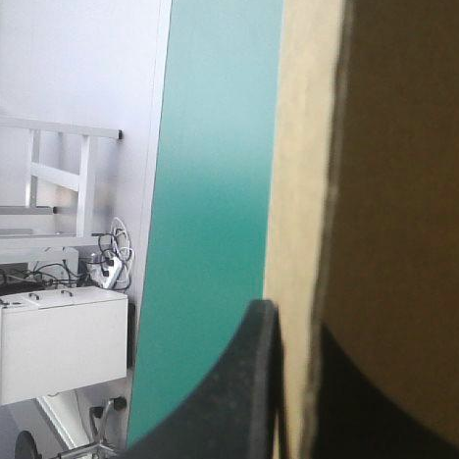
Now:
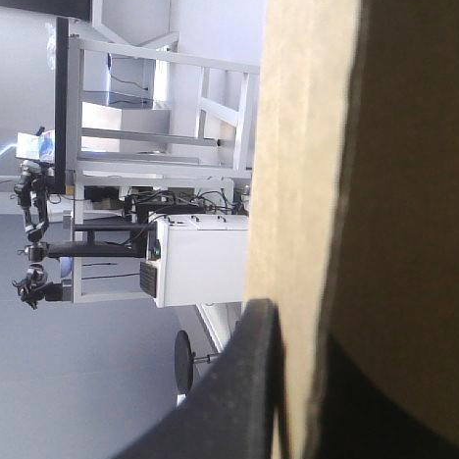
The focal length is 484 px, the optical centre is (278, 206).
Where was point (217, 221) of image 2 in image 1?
[61, 296]
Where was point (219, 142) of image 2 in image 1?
[55, 209]
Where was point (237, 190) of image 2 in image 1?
[83, 260]
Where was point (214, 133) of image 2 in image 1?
[49, 200]
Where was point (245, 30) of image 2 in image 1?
[80, 92]
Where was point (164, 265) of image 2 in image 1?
out of view
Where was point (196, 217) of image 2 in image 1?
[35, 294]
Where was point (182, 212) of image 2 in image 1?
[17, 291]
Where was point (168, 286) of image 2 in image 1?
[5, 380]
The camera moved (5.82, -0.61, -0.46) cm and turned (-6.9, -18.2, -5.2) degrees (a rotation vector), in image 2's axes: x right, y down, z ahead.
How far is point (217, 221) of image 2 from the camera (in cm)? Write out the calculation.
In image 1: (61, 296)
Lens distortion: small
Without the rotation = (61, 296) rotated by (6.9, 18.2, 5.2) degrees = (225, 220)
Parallax in x = 225 - 217 = 8 px, too small to triangulate
Estimated depth ≈ 267.5 cm
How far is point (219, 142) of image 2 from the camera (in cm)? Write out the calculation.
In image 1: (55, 209)
Lens distortion: small
Without the rotation = (55, 209) rotated by (6.9, 18.2, 5.2) degrees = (225, 140)
Parallax in x = 225 - 219 = 6 px, too small to triangulate
Estimated depth ≈ 353.9 cm
